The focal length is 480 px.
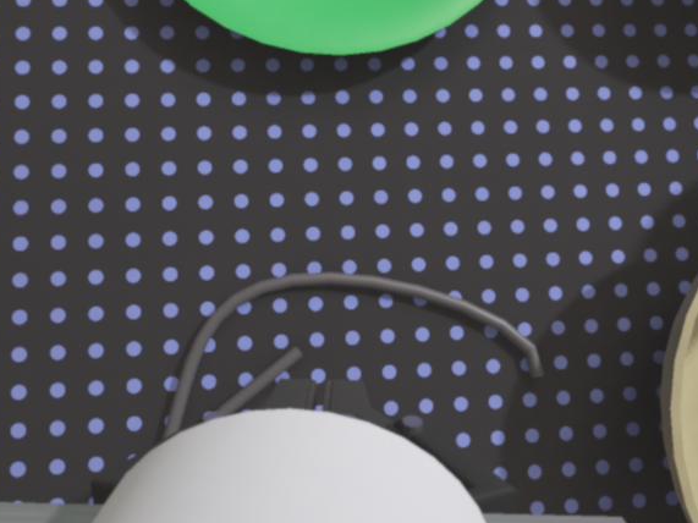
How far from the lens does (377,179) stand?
185mm

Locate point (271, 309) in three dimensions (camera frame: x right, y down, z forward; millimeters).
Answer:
(-29, 18, 180)

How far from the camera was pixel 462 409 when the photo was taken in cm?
18.2

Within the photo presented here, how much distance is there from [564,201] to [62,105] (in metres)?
0.196

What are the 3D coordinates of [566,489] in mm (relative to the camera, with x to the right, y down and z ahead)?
(82, 86, 182)

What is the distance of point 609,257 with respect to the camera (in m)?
0.189

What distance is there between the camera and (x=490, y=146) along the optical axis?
18.9 cm

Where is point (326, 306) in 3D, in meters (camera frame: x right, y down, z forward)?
(-0.008, 0.017, 0.181)

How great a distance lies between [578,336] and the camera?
0.610 ft

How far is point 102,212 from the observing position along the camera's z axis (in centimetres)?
17.9

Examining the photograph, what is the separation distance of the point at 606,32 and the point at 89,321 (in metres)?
0.232

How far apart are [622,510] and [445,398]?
0.261 ft

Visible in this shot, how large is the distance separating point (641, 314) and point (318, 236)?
13.0 centimetres

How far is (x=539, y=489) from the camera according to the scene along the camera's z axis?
182 millimetres

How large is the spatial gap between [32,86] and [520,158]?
0.188m

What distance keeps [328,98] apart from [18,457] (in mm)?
172

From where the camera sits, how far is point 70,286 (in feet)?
0.578

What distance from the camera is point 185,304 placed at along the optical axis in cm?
17.8
